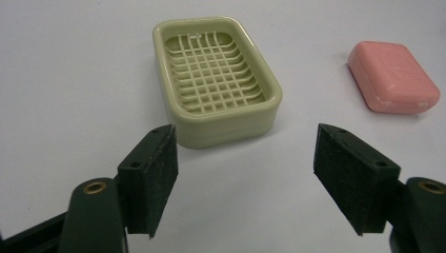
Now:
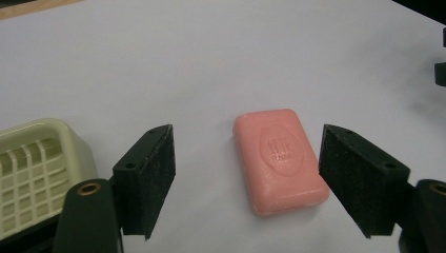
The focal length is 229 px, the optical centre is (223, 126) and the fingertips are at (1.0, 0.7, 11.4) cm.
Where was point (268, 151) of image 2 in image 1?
[389, 64]
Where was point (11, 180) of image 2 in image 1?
[202, 58]
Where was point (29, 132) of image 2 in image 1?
[215, 22]
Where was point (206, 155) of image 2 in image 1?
[326, 71]
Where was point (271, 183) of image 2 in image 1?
[394, 82]
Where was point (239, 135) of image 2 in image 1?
[361, 53]
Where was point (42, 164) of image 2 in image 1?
[220, 52]
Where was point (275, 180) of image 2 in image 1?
[396, 81]
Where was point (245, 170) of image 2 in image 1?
[367, 76]
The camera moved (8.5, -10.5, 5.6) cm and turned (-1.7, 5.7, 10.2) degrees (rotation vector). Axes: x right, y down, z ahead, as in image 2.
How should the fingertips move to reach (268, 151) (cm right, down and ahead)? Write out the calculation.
In image 1: (389, 64)
Lens distortion: small
With the camera's turn undone = (389, 64) rotated by (1.7, -5.7, -10.2) degrees = (345, 36)
Shift in y = 36 - 151 = -115 px
Pixels from centre = 36 - 126 = -90 px
Depth = (focal length · move down - pixels from centre · move ahead) / shift = (229 · (-10.5) - (-90) · 5.6) / (-115) = (-2404.5 - (-504)) / (-115) = -1900.5 / (-115) = 16.5 cm
Right of the camera = (x - centre x) · depth / focal length = (268 - 223) · 16.5 / 229 = 3.2 cm
Down from the camera = (y - centre y) · depth / focal length = (151 - 126) · 16.5 / 229 = 1.8 cm
From the fingertips = (right, down, depth) - fingertips = (3.2, 1.8, 16.5) - (1.0, 0.7, 11.4) = (2.2, 1.1, 5.1) cm
Is that point where the fingertips would close? no
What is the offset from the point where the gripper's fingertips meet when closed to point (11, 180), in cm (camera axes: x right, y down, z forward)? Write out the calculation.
In image 1: (202, 58)
Lens distortion: small
With the camera's turn undone = (202, 58) rotated by (1.7, -5.7, -10.2) degrees = (166, 56)
Shift in x = 166 - 11 = 155 px
Pixels from centre = 166 - 223 = -57 px
Depth = (focal length · move right - pixels from centre · move ahead) / shift = (229 · 8.5 - (-57) · 5.6) / 155 = (1946.5 - (-319.2)) / 155 = 2265.7 / 155 = 14.6 cm
Right of the camera ≈ -13.7 cm
Down from the camera ≈ 3.5 cm
From the fingertips = (right, down, depth) - fingertips = (-13.7, 3.5, 14.6) - (1.0, 0.7, 11.4) = (-14.7, 2.8, 3.2) cm
Is that point where the fingertips would close? no
